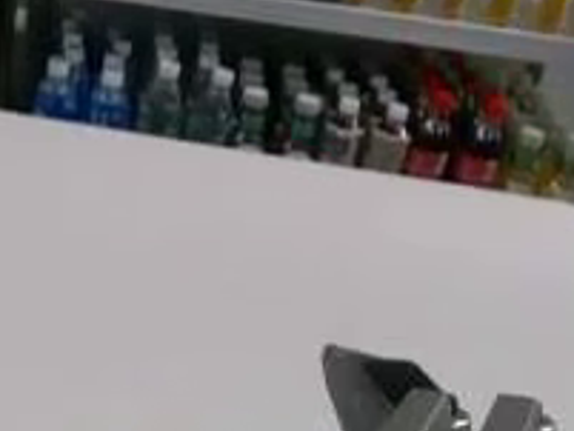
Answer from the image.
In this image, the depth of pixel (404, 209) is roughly 65.0 cm.
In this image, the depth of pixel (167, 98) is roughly 139.0 cm.
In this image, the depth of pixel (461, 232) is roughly 64.2 cm.
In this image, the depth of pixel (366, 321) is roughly 52.0 cm.
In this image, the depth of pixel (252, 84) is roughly 145.5 cm.
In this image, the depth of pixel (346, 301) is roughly 53.2 cm.
